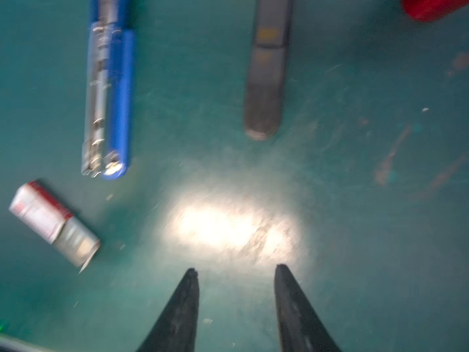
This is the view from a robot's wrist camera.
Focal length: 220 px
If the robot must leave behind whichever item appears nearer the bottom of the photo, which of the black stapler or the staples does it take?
the black stapler
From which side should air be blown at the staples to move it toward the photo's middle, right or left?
left
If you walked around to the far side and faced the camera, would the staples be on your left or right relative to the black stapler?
right
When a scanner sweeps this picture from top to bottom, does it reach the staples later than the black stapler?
yes
